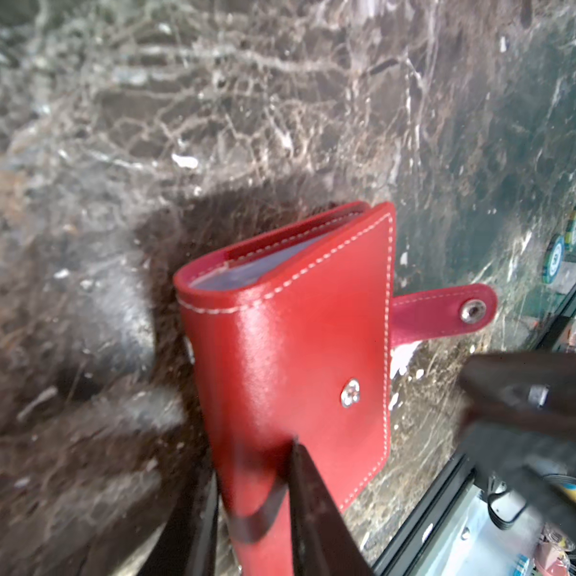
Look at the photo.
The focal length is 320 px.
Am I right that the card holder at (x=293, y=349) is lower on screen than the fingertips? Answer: no
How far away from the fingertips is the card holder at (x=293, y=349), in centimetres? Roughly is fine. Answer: 4 cm
